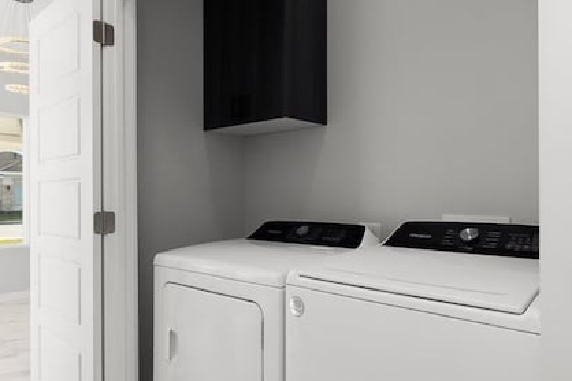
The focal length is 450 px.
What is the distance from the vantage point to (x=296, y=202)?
7.66 feet

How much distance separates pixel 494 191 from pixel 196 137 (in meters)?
1.42

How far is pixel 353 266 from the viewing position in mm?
1309

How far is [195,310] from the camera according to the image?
1632mm

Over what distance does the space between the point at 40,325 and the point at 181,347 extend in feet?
3.07

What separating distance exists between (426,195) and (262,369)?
0.98 m

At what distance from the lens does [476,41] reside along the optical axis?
1762 mm

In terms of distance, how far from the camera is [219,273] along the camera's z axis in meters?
1.56

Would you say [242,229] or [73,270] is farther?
[242,229]

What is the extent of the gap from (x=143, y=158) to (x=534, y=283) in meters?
1.67

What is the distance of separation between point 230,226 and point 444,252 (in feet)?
4.21

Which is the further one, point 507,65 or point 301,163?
point 301,163

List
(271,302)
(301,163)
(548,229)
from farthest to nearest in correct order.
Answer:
(301,163) > (271,302) > (548,229)

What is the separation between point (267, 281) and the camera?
4.63 ft

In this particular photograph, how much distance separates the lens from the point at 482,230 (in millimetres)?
1569

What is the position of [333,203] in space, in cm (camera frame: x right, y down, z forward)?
(23, 6, 220)

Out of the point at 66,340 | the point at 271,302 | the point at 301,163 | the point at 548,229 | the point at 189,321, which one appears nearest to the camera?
the point at 548,229

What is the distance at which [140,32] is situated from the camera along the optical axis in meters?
2.14

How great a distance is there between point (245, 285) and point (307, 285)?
26 cm

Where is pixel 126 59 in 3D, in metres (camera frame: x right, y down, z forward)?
(-0.66, -0.53, 1.87)

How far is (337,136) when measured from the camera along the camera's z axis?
218 centimetres

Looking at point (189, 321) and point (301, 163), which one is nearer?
point (189, 321)

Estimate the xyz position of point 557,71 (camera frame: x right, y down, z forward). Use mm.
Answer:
(462, -201, 787)
